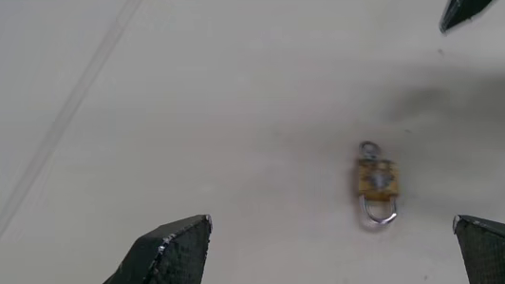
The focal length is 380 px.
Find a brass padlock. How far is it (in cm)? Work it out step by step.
Location: (377, 173)
Opposite edges: (357, 183), (397, 182)
Apparent size = √((397 − 357)² + (183 − 182)²) = 40 px
Physical size ≈ 2.2 cm
Depth = focal length × physical size ÷ apparent size = 380 × 2.2 ÷ 40 = 20.9 cm
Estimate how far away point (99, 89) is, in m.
0.236
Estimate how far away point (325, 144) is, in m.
0.219
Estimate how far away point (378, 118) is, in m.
0.232
